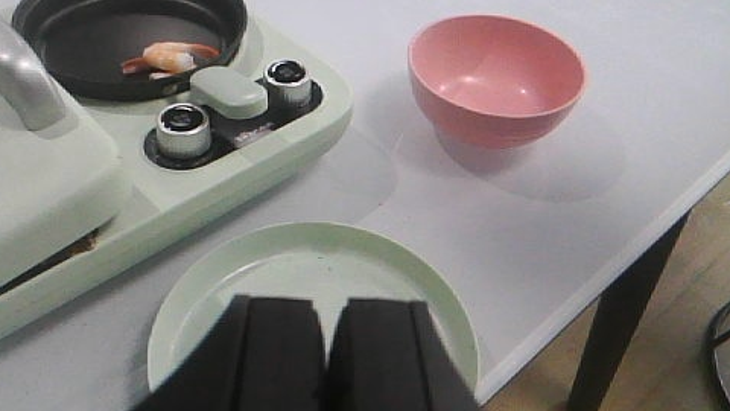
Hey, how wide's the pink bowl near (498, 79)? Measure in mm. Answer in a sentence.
From the image, the width of the pink bowl near (498, 79) is estimated at 132 mm.
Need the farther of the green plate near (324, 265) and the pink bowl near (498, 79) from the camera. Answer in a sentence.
As for the green plate near (324, 265) and the pink bowl near (498, 79), the farther away is the pink bowl.
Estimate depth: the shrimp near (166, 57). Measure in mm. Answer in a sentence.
The camera depth at the shrimp near (166, 57) is 521 mm.
